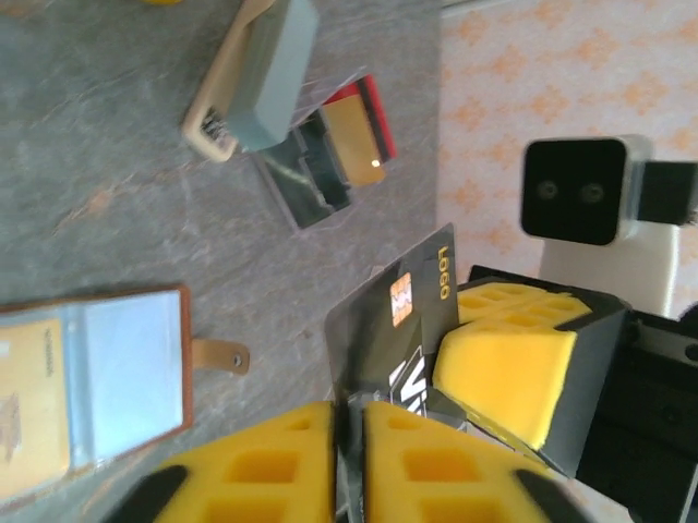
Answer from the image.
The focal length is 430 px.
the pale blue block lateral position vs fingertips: Left by 0.05 m
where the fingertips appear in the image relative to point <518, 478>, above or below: Above
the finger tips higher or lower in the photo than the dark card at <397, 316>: Lower
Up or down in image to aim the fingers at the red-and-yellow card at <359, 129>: Up
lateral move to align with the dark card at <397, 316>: Right by 0.01 m
